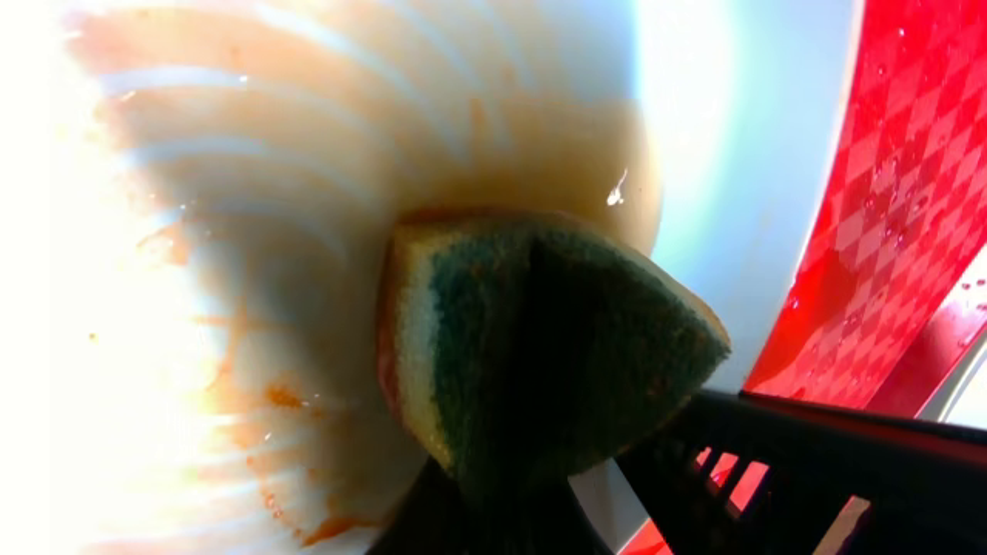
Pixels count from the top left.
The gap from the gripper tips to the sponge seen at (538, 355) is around 3.7 cm.
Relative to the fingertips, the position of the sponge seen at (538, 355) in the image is higher.
